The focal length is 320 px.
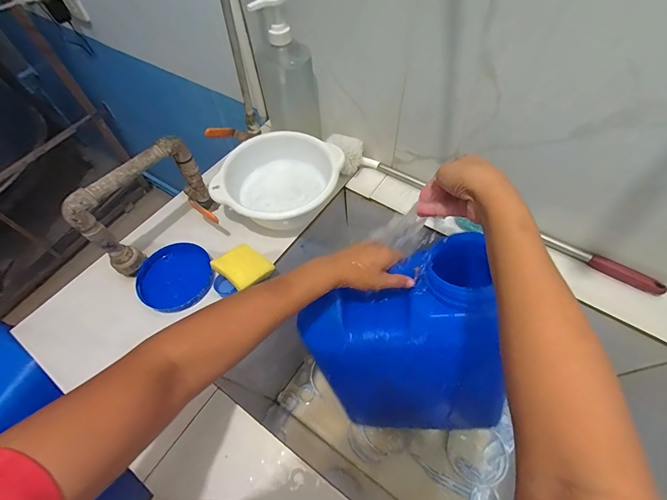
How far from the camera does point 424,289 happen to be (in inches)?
18.02

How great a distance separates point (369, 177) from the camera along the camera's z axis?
2.132 ft

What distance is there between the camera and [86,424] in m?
0.220

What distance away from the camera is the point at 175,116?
111.3 cm

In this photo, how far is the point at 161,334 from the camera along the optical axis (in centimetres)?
29.7

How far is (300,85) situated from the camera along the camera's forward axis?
0.564m

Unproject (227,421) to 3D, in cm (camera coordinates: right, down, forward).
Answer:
(-13.9, 22.6, 42.2)

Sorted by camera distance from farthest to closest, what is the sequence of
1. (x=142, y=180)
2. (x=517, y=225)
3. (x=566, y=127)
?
(x=142, y=180), (x=566, y=127), (x=517, y=225)

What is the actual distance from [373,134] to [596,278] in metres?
0.447

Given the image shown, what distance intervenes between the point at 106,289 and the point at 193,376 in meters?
0.363

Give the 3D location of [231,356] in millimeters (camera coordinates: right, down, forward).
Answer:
(-104, 108, 326)

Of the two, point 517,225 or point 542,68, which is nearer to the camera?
point 517,225

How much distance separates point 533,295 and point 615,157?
31.0cm

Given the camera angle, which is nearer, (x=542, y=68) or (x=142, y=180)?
(x=542, y=68)

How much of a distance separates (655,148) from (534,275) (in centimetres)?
29.8

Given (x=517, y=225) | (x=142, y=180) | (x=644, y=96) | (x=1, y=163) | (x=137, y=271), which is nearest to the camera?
(x=517, y=225)

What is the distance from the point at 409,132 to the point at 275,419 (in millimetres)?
699

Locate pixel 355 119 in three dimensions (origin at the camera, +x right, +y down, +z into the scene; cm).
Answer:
(4.2, -25.4, 62.7)

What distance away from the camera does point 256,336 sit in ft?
1.129

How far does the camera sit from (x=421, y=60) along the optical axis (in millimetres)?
457

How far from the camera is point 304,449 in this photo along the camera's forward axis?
2.444 ft

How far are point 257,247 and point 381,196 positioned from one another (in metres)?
0.258

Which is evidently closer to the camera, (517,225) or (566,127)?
(517,225)
